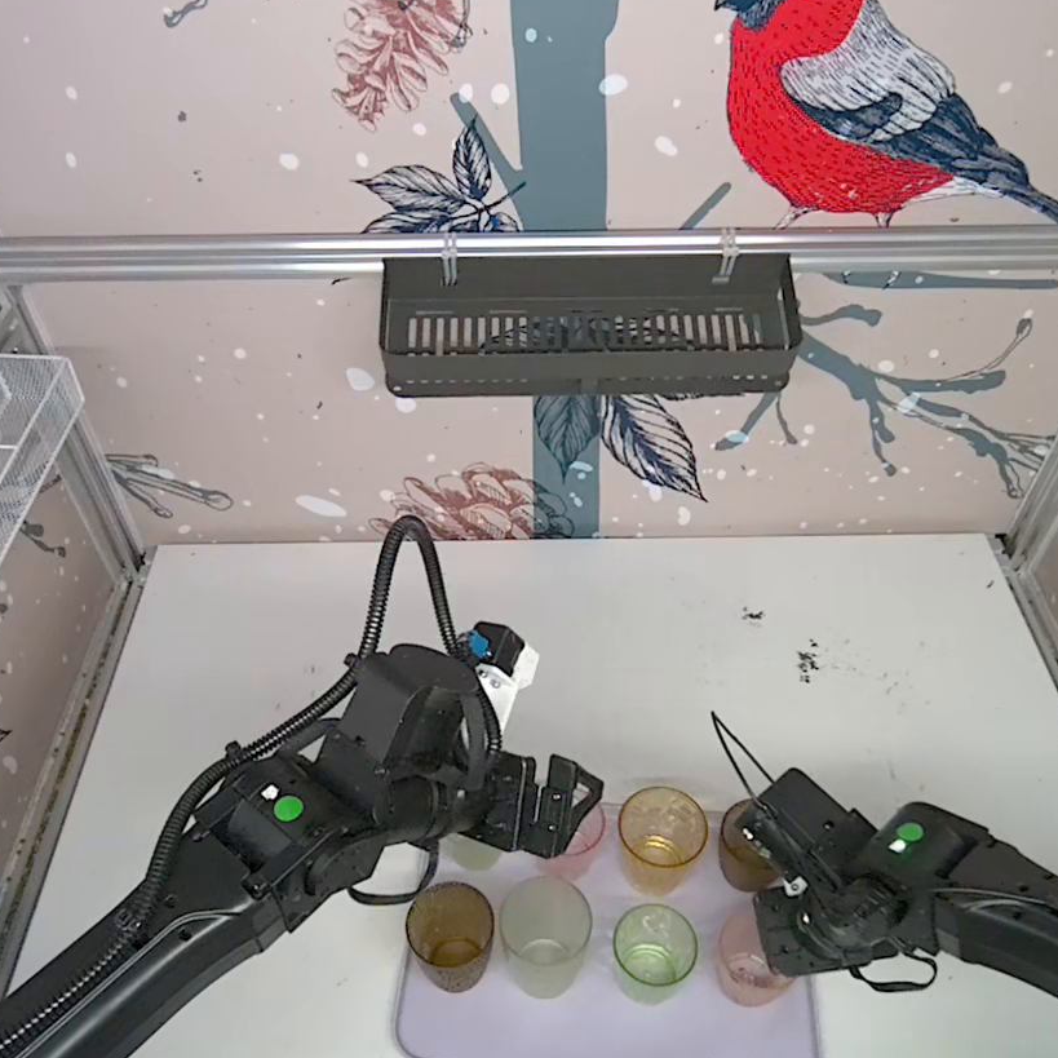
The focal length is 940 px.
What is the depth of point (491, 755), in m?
0.636
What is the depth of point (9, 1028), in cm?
42.5
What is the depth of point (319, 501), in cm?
121.7
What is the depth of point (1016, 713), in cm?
107.2
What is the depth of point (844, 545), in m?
1.248
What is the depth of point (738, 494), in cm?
121.6
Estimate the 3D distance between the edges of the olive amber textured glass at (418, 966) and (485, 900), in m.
0.114
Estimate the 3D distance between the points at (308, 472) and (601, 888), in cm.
62.0
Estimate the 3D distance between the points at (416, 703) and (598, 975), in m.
0.466
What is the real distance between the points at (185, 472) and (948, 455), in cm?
95.2
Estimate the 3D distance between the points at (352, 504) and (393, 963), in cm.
59.8
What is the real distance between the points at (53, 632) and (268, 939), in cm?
83.1
